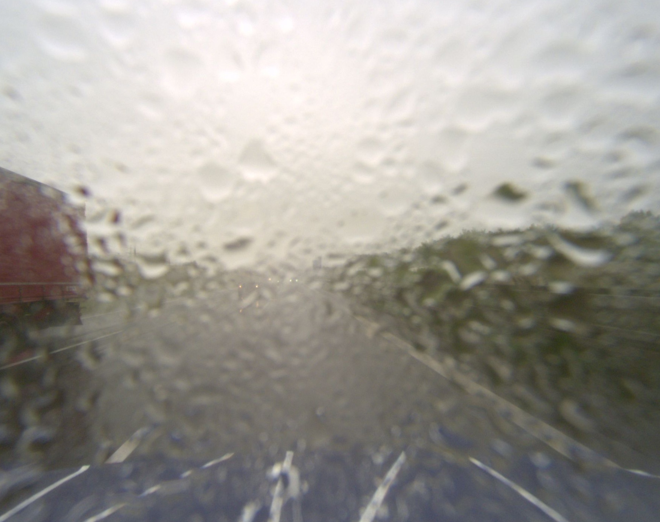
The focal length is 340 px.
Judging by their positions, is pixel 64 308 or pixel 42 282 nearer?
pixel 42 282

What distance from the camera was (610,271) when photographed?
3554cm

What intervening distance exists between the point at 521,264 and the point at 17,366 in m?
61.4

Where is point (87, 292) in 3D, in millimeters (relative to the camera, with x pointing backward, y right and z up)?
(-9192, -7147, -922)

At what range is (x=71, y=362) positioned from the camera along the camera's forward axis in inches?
246

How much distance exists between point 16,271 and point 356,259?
7.96m

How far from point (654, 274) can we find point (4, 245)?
4088 cm

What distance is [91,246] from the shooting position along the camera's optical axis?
31.0 feet

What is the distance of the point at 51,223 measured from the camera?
7.92 m

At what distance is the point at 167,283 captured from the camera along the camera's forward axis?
42970 millimetres

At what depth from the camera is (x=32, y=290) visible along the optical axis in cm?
713

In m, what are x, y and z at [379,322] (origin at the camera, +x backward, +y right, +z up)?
(-11.97, 1.64, -2.14)

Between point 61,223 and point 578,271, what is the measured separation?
148 feet

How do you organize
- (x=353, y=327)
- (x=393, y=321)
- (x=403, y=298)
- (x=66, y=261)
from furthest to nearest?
(x=403, y=298) > (x=393, y=321) > (x=353, y=327) > (x=66, y=261)

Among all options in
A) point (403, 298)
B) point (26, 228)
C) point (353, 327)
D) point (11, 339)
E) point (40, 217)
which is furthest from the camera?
point (403, 298)

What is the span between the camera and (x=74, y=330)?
906 cm

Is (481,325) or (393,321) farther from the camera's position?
(393,321)

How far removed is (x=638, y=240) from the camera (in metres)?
46.7

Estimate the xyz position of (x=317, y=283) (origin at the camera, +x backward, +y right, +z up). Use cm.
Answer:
(-5292, -229, -357)

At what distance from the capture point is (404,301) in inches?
504

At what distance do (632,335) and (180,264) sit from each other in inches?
2665

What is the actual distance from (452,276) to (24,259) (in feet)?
50.4
